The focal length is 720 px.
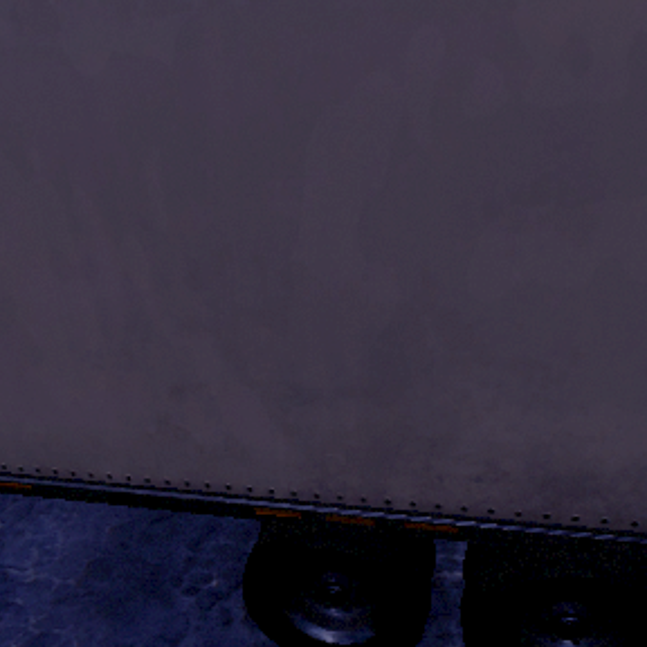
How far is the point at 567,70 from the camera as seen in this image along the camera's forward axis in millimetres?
2728

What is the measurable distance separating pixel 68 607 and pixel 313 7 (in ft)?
13.8

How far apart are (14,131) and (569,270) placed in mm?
2344

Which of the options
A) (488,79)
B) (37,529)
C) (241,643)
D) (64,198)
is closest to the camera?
(488,79)

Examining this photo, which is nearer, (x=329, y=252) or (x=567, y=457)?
(x=329, y=252)

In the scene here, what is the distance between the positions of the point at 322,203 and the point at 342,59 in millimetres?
508

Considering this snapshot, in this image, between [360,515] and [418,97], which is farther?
[360,515]

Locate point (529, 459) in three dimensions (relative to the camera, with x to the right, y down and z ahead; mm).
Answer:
(897, 636, 3363)

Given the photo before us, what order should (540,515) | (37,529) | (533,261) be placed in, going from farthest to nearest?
(37,529)
(540,515)
(533,261)

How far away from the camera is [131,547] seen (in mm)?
5436

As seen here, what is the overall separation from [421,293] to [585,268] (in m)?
0.59

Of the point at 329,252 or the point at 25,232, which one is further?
the point at 25,232

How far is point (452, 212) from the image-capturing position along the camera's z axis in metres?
2.97

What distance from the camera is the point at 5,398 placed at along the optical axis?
3.80m

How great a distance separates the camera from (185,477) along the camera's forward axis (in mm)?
3792

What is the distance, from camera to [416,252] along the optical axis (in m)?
3.06

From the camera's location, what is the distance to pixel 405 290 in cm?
313

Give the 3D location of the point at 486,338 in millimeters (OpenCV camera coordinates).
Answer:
(645, 91, 3161)

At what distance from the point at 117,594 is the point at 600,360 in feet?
12.1

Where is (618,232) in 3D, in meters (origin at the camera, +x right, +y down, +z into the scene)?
(1.03, -0.29, 2.91)

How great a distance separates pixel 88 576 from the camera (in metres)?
5.14

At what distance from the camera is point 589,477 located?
3.35 meters

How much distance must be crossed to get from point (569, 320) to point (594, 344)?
0.48 feet
